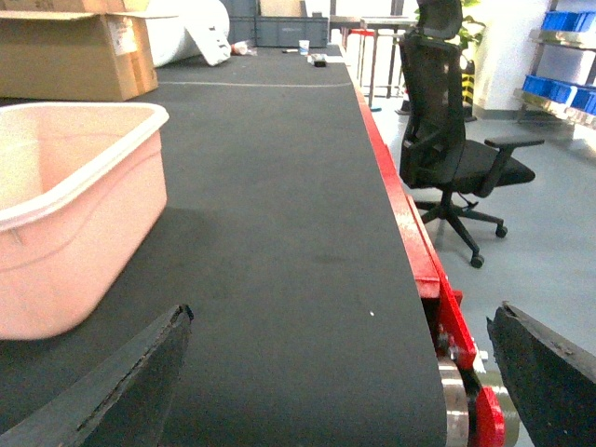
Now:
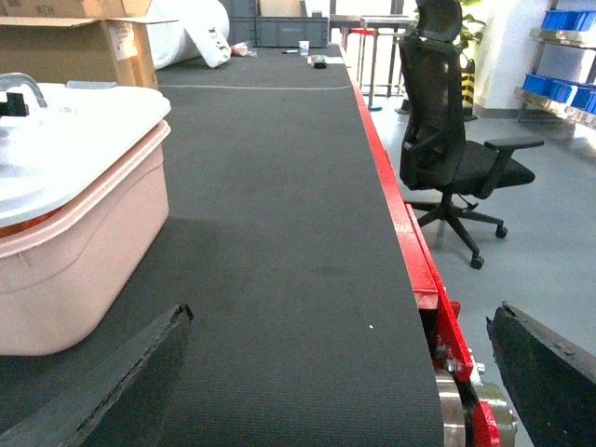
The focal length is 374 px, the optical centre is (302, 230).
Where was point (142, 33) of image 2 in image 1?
[141, 29]
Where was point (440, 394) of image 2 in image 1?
[443, 381]
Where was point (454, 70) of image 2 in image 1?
[455, 69]
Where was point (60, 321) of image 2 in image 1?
[53, 304]
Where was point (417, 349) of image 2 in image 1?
[419, 336]
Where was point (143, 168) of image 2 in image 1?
[141, 153]
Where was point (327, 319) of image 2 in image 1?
[327, 307]
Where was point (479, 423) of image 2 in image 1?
[482, 409]
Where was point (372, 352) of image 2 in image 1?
[373, 339]
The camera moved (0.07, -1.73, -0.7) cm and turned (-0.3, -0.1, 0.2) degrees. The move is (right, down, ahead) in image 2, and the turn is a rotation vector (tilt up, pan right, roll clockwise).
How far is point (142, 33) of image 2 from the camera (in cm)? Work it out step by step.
In image 1: (141, 29)
Lens distortion: small
Without the rotation = (141, 29) rotated by (0.3, 0.1, -0.2) degrees = (141, 27)
Parallax in y = 27 - 33 = -6 px, too small to triangulate
Depth ~ 125.1 cm
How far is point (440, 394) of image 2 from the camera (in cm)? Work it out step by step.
In image 1: (443, 381)
Lens distortion: small
Without the rotation = (443, 381) rotated by (0.3, 0.1, -0.2) degrees = (444, 378)
Parallax in y = 378 - 394 = -16 px
Pixels from centre = 378 - 230 = 148 px
Depth = (focal length * move down - pixels from centre * move ahead) / parallax = (374 * (-1.73) - 148 * (-0.7)) / (-16) = (-647.02 - (-103.6)) / (-16) = -543.42 / (-16) = 34.0 cm
